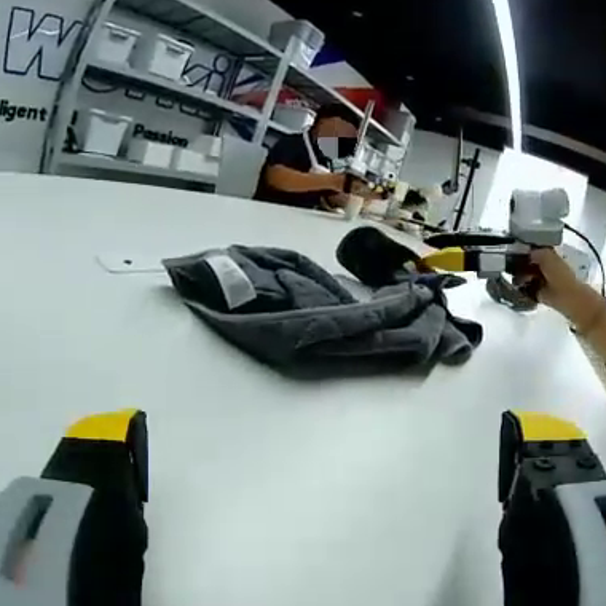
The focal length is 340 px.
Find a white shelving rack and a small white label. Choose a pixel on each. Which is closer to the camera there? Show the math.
White shelving rack: at (279, 70), depth: about 232.3 cm
Small white label: at (238, 289), depth: about 29.4 cm
Compare the depths: 29.4 < 232.3
Answer: small white label
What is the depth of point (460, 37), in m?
2.749
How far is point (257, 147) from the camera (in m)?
1.730
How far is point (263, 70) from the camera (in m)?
2.826
